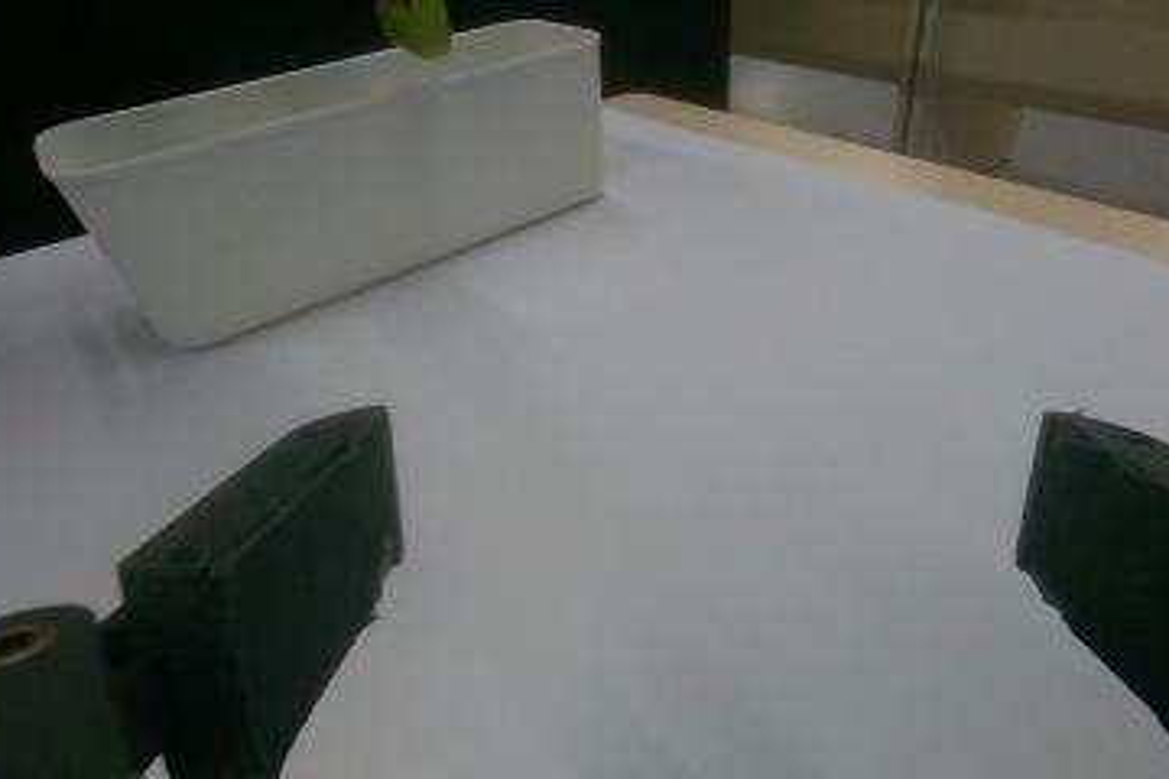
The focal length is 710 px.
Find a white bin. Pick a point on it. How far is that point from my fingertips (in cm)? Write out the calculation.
Where the fingertips would meet: at (697, 430), depth ≈ 11.2 cm
White bin: at (267, 189), depth ≈ 32.7 cm
Forward = object depth - fingertip depth = 32.7 - 11.2 = 21.5 cm
Right of the fingertips ≈ -18.3 cm
Down from the fingertips ≈ -9.9 cm
Distance = sqrt(forward^2 + right^2 + down^2) = sqrt(21.5^2 + (-18.3)^2 + (-9.9)^2) = 29.9 cm
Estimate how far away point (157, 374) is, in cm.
33.6
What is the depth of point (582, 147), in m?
0.42
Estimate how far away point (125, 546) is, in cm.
24.9
